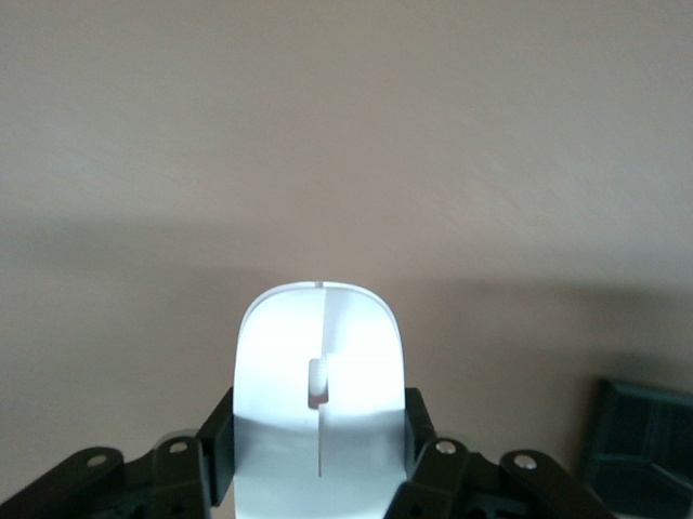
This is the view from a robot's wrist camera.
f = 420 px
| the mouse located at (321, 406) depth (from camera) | 5.1 inches. |
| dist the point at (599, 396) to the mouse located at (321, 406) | 8.6 inches. |
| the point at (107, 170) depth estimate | 9.8 inches. |
